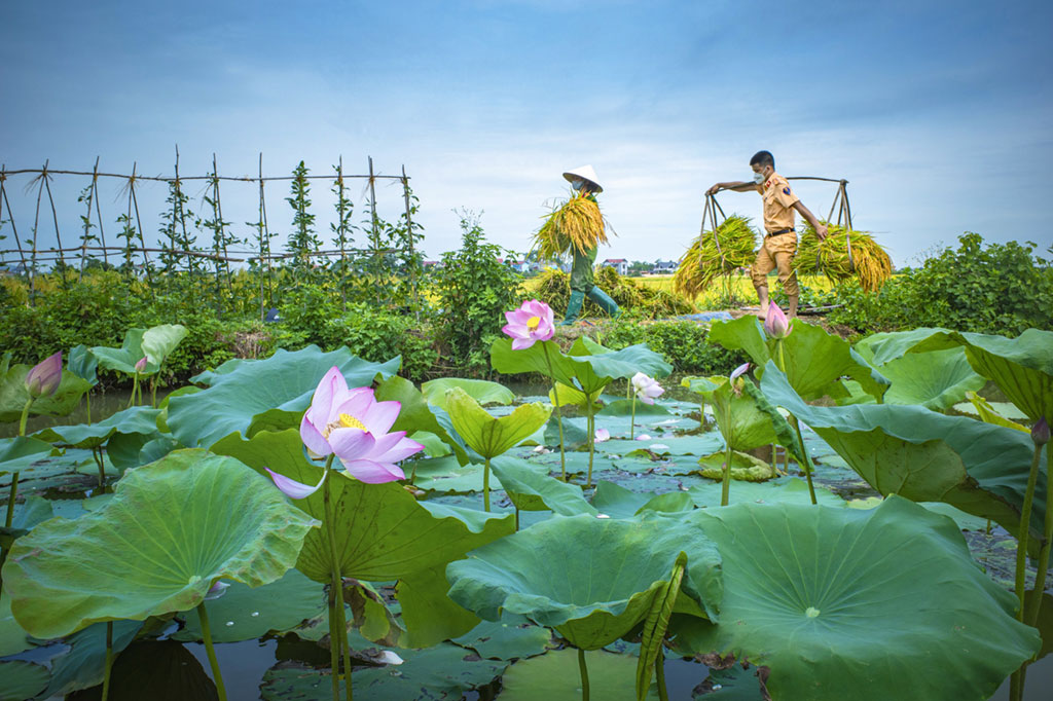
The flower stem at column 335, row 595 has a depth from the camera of 128.0 centimetres.
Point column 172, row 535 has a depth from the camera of 126.4 centimetres.
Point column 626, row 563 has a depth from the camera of 129.1 centimetres.
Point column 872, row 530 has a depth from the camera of 134.5 centimetres.
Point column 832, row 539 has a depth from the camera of 136.3 centimetres.
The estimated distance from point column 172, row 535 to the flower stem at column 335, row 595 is 31.2 centimetres.
